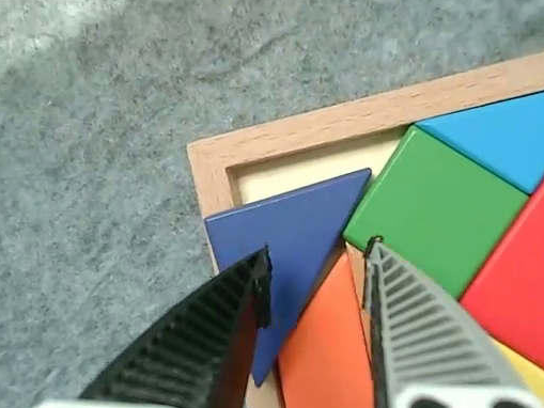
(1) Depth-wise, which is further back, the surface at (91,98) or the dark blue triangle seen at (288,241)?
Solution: The surface at (91,98).
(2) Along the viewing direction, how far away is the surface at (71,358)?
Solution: 16.2 cm.
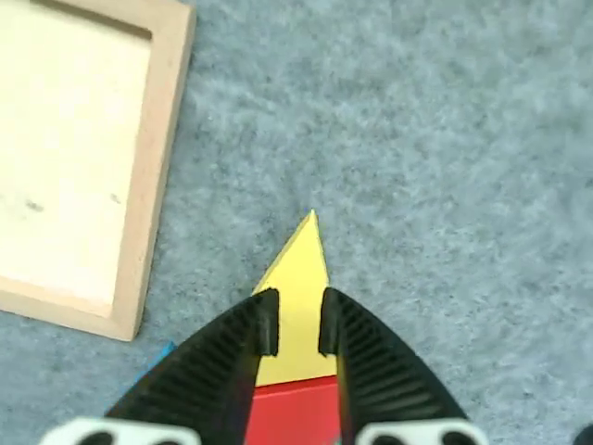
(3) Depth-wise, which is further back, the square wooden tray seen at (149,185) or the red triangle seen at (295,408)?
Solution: The red triangle.
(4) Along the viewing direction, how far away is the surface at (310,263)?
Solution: 15.1 cm.
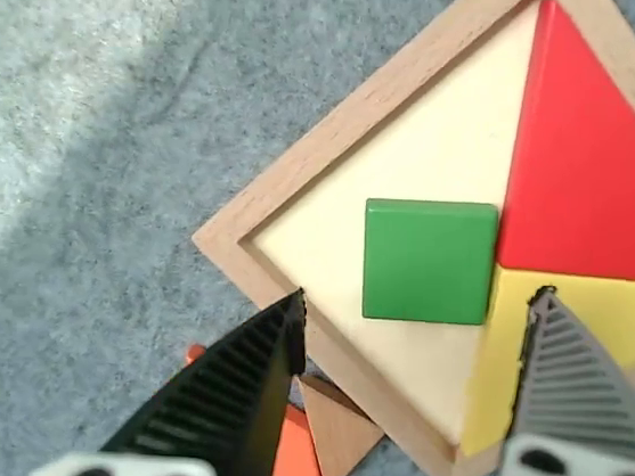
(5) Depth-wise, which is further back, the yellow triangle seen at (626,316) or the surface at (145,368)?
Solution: The surface at (145,368).
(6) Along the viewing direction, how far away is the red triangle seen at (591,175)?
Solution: 12.9 cm.
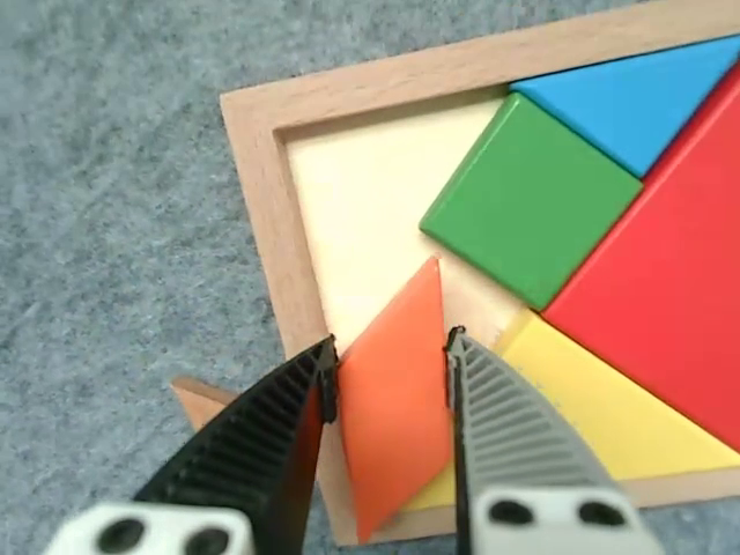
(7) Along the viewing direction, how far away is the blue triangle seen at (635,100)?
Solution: 10.9 cm.
